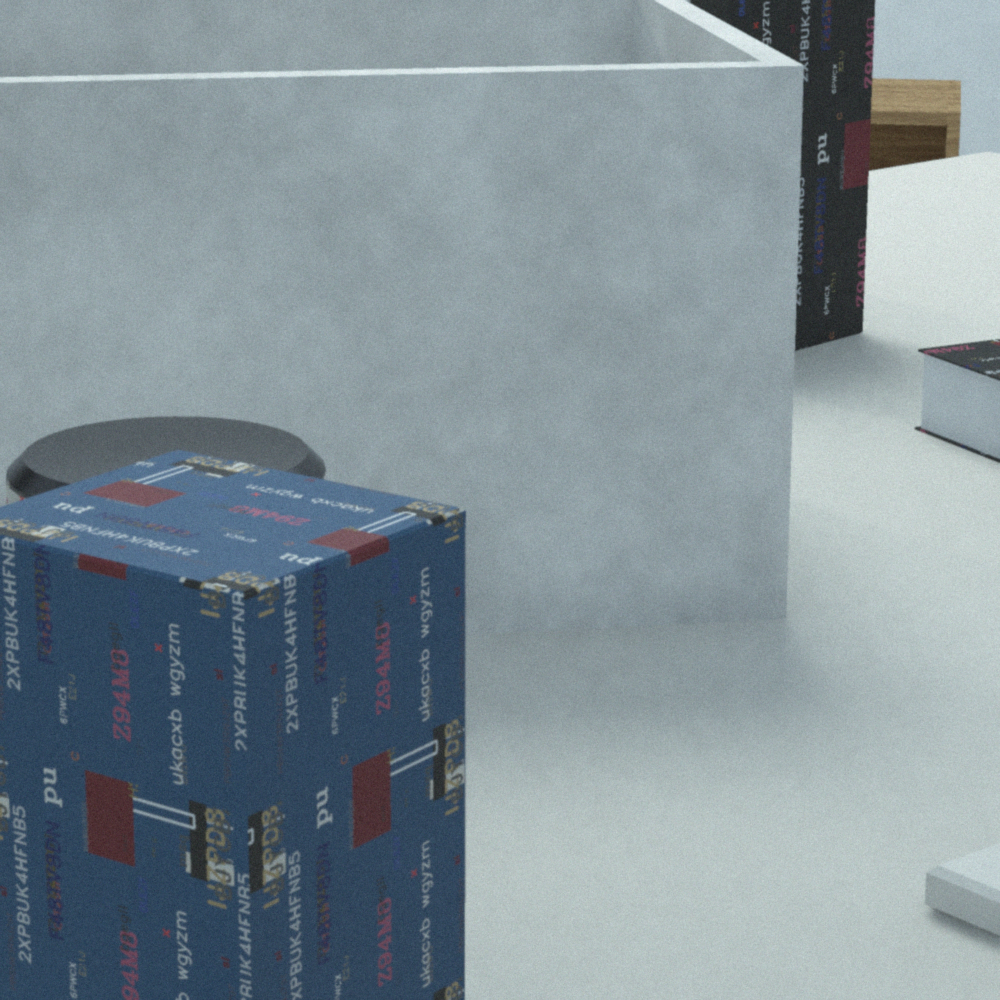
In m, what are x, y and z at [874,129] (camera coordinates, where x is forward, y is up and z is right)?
(2.672, 0.317, 0.321)

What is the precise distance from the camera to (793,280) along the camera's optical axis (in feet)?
3.046

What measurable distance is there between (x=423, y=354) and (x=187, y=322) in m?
0.070

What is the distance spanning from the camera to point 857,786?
32.42 inches

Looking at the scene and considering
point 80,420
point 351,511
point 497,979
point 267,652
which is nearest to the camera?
point 267,652

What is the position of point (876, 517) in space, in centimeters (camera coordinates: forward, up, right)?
(106.4, -0.6, 12.8)

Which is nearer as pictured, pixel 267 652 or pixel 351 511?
pixel 267 652

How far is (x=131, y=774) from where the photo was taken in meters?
0.585

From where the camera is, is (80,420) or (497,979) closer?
(497,979)

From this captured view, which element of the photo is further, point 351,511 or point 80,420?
point 80,420

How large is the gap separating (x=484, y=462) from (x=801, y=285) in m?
0.393

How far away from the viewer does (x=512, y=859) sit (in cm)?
77.5

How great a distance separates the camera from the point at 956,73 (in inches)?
155.06

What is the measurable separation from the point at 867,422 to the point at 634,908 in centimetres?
47.0

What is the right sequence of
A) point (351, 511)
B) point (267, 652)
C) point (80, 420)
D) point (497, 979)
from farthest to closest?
1. point (80, 420)
2. point (497, 979)
3. point (351, 511)
4. point (267, 652)

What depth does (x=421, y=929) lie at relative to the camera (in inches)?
24.53

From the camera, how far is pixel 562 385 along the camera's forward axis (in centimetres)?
92.5

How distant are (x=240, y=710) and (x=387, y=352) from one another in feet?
1.174

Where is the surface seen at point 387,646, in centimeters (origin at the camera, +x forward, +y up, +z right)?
(59.7, -2.8, -2.2)

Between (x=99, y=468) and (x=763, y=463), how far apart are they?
0.288 meters

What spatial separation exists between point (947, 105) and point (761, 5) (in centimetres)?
132.0

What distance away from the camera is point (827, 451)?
114.5 centimetres

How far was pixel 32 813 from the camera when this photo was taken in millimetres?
604
